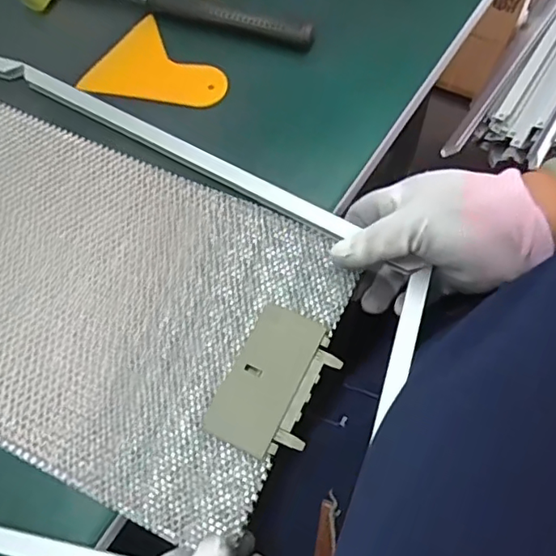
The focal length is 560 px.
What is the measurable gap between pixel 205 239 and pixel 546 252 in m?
0.20

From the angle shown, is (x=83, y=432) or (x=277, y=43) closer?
(x=83, y=432)

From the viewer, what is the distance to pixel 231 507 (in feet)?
1.01

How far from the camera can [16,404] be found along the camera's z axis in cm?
33.4

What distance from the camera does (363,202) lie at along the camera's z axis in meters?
0.37

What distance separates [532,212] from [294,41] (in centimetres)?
22.8

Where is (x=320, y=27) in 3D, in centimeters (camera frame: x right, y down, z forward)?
(3.3, -19.7, 44.5)

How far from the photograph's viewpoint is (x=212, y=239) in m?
0.37

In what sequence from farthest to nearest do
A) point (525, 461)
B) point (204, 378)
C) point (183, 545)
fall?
point (204, 378) > point (183, 545) > point (525, 461)

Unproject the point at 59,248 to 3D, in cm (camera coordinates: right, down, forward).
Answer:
(-14.5, -2.0, 37.5)

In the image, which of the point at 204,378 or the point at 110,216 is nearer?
the point at 204,378

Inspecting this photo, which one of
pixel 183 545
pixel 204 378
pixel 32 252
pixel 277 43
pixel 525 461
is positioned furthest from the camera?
pixel 277 43

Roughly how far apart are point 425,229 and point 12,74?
13.25 inches

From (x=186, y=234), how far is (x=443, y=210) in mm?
165

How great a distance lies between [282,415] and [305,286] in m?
0.08

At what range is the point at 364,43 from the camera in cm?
45.4

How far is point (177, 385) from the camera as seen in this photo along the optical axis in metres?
0.34

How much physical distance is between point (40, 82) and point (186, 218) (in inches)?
6.46

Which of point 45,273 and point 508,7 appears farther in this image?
point 508,7

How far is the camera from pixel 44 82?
423 millimetres

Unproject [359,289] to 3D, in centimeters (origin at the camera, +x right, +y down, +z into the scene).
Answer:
(5.3, 0.7, 36.7)

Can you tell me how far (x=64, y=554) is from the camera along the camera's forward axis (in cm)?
29.9

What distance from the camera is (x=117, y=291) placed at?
360mm
